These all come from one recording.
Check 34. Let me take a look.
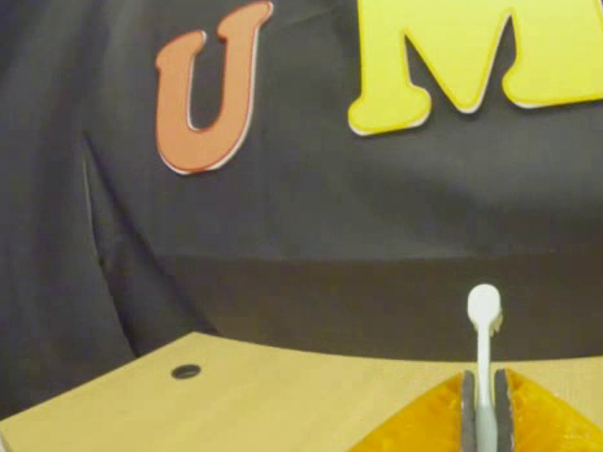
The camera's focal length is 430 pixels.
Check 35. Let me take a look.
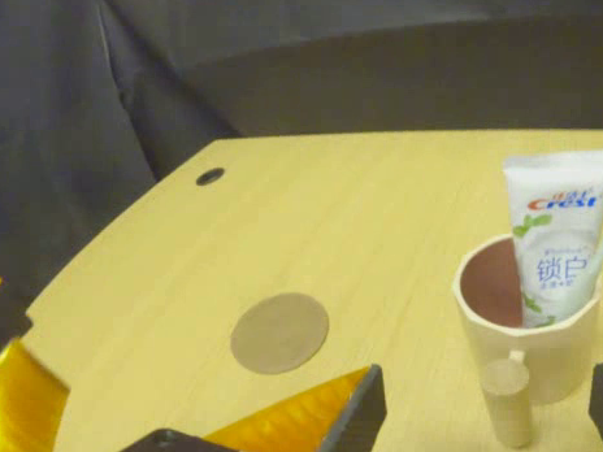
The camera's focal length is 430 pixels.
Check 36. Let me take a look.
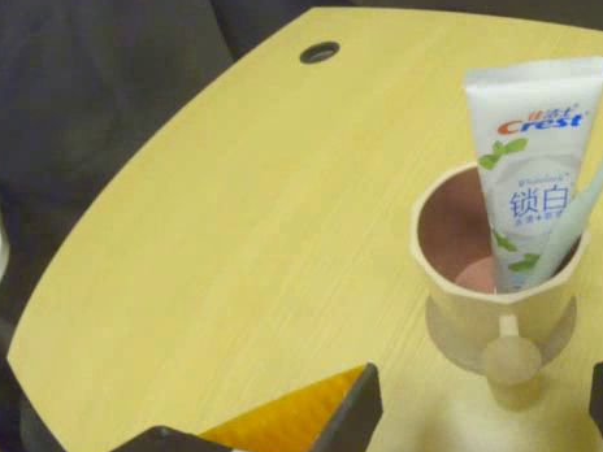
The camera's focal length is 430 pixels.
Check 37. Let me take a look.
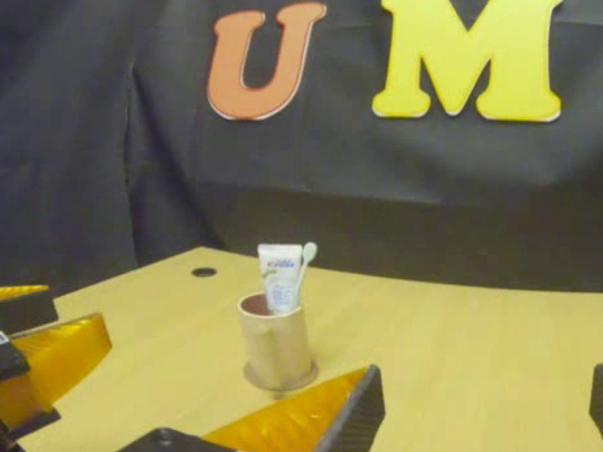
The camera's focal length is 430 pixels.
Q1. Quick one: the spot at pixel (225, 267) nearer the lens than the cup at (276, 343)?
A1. Nope

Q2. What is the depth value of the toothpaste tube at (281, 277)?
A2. About 18.0 in

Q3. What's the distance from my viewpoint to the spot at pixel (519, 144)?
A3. About 23.6 in

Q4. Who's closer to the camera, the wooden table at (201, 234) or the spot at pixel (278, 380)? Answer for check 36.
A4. The spot at pixel (278, 380)

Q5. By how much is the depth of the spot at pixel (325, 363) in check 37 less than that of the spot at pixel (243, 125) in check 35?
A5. 10.3 in

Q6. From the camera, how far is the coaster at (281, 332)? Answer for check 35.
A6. About 14.0 in

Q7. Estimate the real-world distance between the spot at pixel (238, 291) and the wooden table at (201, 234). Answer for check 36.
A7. About 3.2 in

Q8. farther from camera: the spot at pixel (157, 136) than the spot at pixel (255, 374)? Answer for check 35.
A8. Yep

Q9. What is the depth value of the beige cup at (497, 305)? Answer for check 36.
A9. About 5.5 in

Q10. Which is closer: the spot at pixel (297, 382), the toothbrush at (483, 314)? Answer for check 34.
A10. The toothbrush at (483, 314)

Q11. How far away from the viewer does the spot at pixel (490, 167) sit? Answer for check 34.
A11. About 15.7 in

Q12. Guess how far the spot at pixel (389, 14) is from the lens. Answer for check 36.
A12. About 19.5 in

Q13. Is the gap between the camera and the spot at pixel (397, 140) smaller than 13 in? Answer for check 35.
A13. Nope

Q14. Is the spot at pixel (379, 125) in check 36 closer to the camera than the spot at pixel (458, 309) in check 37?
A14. Yep

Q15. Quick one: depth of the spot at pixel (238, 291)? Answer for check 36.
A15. About 12.3 in

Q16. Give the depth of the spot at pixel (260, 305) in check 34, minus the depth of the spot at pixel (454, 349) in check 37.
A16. 5.8 in

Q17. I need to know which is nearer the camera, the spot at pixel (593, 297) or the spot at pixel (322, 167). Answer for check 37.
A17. The spot at pixel (593, 297)

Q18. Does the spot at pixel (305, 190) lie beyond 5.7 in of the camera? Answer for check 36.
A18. Yep

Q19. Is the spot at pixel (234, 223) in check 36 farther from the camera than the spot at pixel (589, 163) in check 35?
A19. Yep

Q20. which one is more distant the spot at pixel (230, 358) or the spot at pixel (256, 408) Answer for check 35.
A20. The spot at pixel (230, 358)

